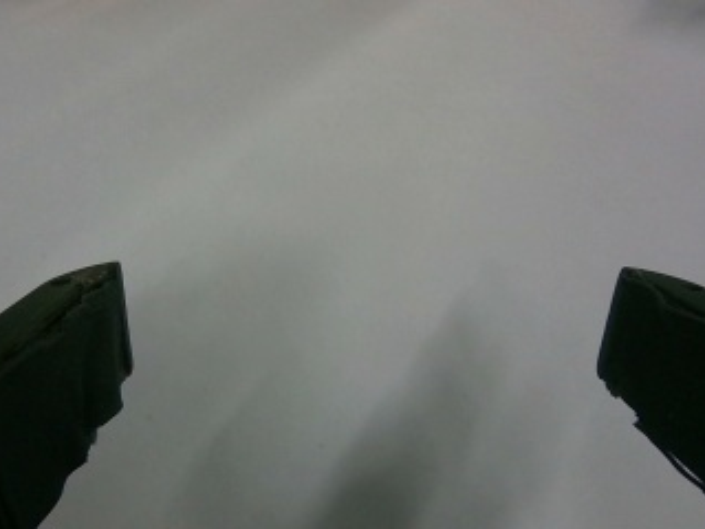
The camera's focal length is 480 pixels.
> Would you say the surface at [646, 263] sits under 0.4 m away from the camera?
yes
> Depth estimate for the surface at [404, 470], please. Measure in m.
The surface at [404, 470] has a depth from the camera of 0.130 m.
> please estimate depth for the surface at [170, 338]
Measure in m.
The surface at [170, 338] lies at roughly 0.136 m from the camera.
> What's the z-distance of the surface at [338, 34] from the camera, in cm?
The distance from the camera to the surface at [338, 34] is 22.3 cm.
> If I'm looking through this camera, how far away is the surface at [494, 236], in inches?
The surface at [494, 236] is at a depth of 6.9 in.
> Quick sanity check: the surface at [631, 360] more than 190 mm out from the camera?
no
